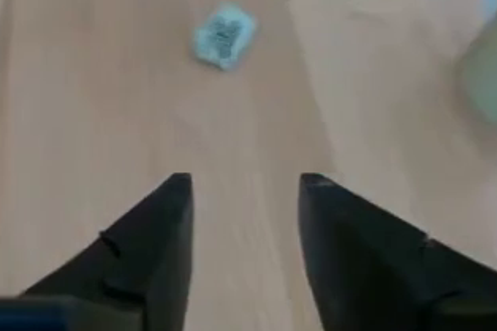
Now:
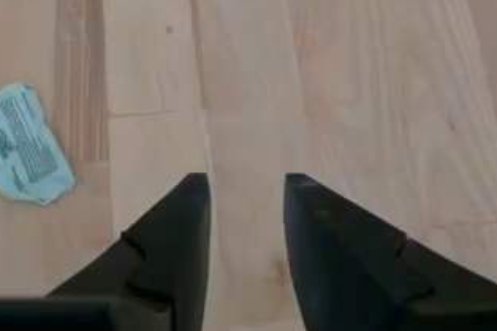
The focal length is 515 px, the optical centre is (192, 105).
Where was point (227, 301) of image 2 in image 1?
out of view
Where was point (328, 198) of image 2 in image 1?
on the gripper
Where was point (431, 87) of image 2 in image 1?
out of view
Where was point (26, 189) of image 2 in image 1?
out of view
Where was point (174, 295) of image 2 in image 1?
on the gripper
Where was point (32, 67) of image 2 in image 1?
out of view
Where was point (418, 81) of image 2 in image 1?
out of view
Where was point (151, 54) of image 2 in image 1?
out of view
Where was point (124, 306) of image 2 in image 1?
on the gripper
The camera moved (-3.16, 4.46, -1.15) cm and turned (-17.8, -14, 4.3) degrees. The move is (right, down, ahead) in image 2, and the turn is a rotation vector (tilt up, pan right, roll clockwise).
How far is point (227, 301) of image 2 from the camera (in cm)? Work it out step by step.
Match in image 1: out of view, so can't triangulate
Estimated depth: about 21.8 cm
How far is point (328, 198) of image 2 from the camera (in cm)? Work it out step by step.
Match in image 1: it moves with the camera, so can't triangulate
Estimated depth: about 9.2 cm
